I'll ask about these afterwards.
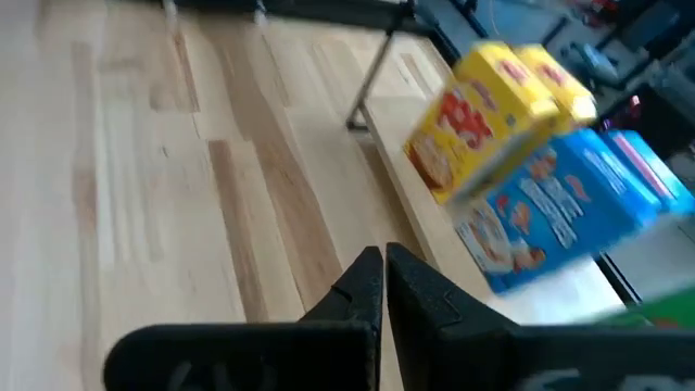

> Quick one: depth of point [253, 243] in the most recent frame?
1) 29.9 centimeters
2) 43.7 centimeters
1) 29.9 centimeters
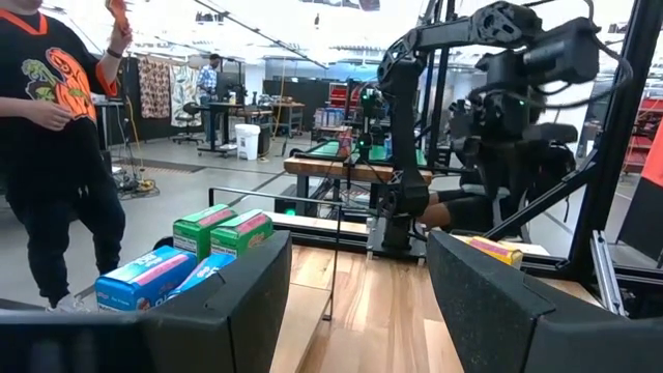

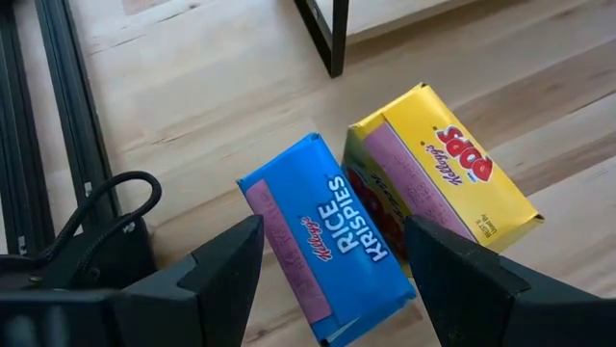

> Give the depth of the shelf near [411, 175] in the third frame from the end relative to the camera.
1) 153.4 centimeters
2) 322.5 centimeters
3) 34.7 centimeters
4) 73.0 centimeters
3) 34.7 centimeters
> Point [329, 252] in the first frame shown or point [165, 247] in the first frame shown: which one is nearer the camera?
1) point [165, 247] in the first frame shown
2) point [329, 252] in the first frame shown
1) point [165, 247] in the first frame shown
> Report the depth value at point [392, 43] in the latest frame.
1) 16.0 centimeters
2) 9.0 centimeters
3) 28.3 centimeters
3) 28.3 centimeters
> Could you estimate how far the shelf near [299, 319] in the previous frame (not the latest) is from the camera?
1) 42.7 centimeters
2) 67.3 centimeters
1) 42.7 centimeters
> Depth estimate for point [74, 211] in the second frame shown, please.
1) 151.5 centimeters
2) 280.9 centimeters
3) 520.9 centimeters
1) 151.5 centimeters
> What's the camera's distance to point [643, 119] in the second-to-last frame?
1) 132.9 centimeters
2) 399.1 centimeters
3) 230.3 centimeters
2) 399.1 centimeters
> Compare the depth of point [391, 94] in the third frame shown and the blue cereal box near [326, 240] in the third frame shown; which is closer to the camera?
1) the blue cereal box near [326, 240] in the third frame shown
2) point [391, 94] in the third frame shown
1) the blue cereal box near [326, 240] in the third frame shown
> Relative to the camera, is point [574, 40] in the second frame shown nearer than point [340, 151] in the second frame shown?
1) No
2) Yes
2) Yes
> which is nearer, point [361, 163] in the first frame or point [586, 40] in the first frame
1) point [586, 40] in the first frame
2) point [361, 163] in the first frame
2) point [361, 163] in the first frame
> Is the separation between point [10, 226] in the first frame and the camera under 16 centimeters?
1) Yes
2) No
2) No
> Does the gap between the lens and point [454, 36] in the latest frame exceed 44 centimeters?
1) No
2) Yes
1) No
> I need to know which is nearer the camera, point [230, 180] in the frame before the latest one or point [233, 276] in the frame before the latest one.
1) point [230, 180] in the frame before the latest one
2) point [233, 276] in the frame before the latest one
2) point [233, 276] in the frame before the latest one
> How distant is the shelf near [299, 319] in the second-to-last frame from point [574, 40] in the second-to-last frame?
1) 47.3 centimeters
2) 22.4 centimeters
1) 47.3 centimeters
